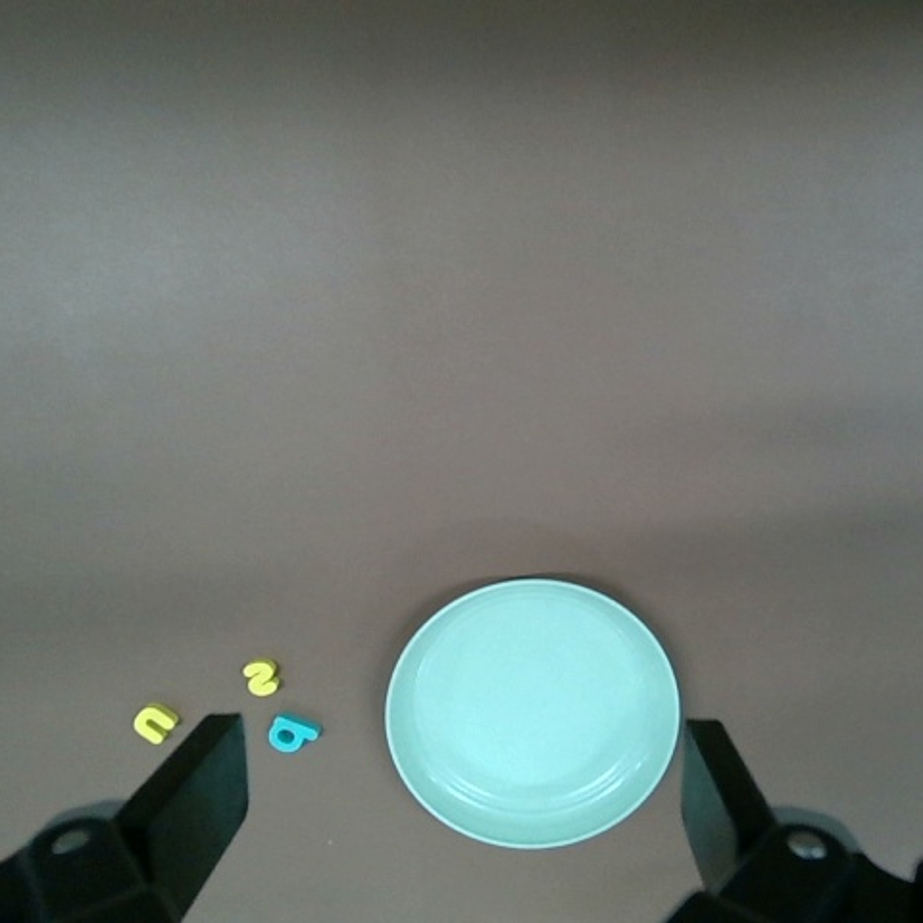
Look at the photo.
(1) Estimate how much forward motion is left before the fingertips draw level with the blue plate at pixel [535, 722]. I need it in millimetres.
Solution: Roughly 341 millimetres.
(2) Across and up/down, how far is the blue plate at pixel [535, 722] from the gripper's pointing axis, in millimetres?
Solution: Move the gripper 25 millimetres to the right and 161 millimetres down.
